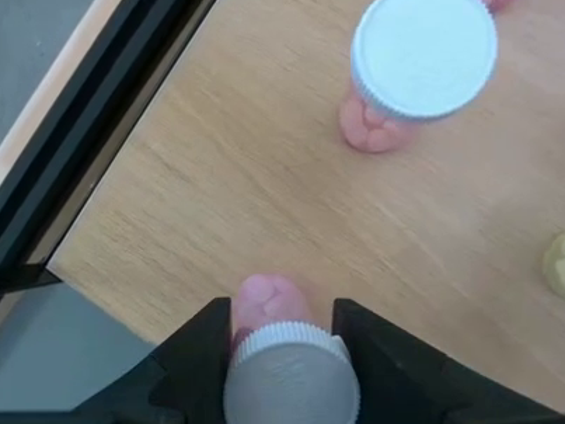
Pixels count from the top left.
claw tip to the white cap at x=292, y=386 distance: 29 mm
